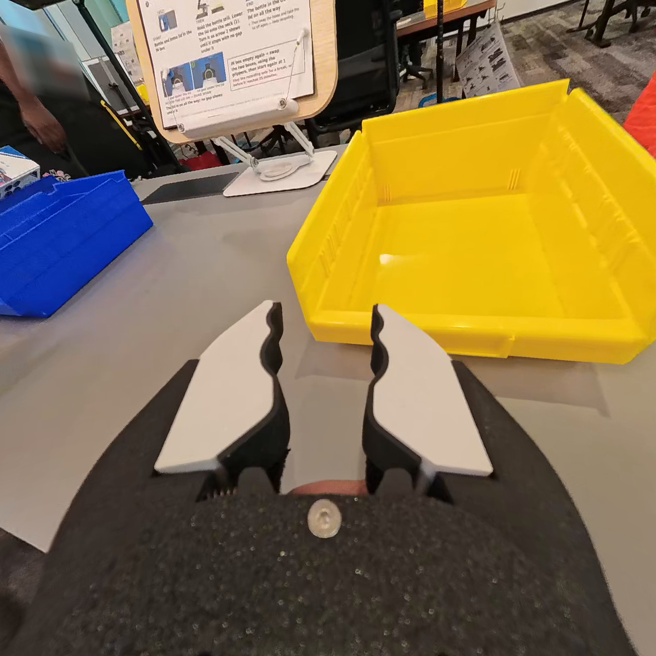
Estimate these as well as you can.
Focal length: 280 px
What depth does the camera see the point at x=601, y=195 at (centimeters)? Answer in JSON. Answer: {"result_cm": 19.9}
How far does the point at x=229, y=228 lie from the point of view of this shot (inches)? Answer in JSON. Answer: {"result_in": 19.0}
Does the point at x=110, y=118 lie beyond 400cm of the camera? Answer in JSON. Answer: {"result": false}
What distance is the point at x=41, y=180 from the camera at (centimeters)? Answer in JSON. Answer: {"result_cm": 73.0}
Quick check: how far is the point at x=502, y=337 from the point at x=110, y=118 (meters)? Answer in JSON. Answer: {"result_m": 2.376}
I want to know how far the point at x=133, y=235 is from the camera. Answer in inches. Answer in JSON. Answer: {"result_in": 21.0}
